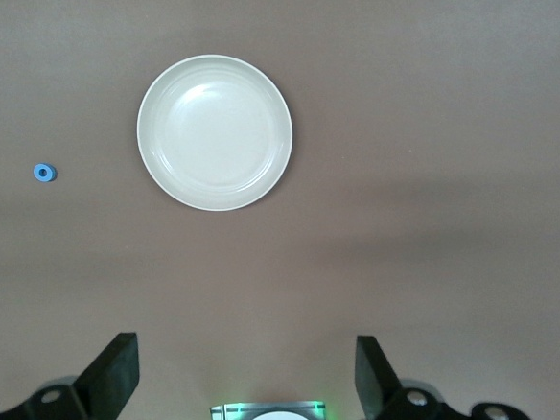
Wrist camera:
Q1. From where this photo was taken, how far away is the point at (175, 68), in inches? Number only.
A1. 17.8

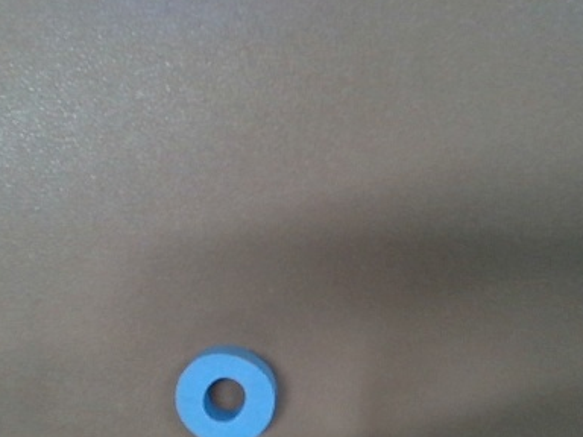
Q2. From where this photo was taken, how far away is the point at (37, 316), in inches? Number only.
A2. 5.9

